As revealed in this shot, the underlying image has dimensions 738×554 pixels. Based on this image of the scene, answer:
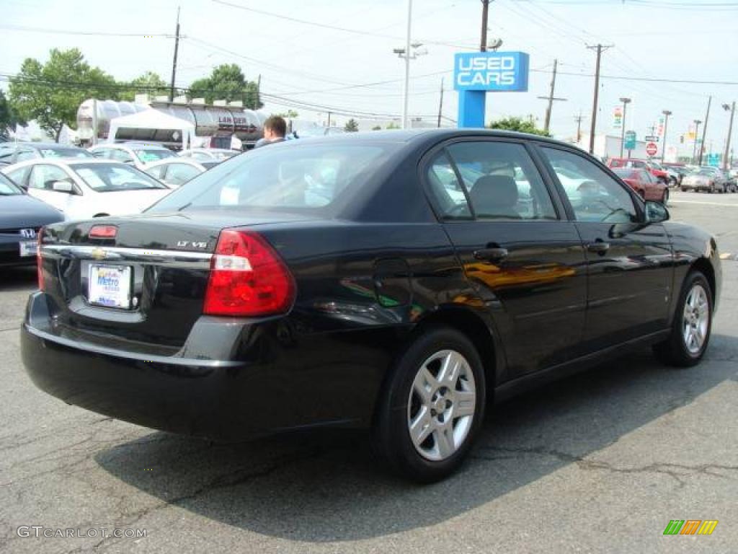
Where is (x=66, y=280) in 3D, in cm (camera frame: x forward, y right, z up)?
(338, -135, -2)

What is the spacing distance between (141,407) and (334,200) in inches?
46.9

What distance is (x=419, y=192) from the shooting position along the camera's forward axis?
3.51 meters

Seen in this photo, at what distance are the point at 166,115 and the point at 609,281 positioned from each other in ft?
118

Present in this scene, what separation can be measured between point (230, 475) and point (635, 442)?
6.85 feet

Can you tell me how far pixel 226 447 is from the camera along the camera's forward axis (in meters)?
3.86

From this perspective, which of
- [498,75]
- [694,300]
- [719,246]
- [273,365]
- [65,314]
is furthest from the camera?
[498,75]

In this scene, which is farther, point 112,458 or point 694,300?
point 694,300

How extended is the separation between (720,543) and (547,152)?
7.58 ft

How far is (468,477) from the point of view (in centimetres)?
350

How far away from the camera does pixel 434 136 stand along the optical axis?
149 inches

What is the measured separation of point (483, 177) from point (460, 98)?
21293mm

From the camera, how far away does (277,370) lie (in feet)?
9.26

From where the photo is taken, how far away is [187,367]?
2816 millimetres

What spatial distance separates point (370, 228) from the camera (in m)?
3.20

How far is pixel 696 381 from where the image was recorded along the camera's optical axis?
5.14 metres

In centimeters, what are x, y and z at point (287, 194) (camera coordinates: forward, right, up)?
(362, -39, 39)

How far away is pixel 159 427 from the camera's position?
2.95 meters

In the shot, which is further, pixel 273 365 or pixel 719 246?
pixel 719 246

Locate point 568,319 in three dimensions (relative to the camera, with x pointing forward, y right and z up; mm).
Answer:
(4094, 1076, -228)

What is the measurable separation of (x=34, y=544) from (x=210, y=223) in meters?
1.40

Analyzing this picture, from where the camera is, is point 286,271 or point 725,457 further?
point 725,457

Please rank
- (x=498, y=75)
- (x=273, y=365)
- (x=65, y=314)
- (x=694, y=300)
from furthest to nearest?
(x=498, y=75) → (x=694, y=300) → (x=65, y=314) → (x=273, y=365)
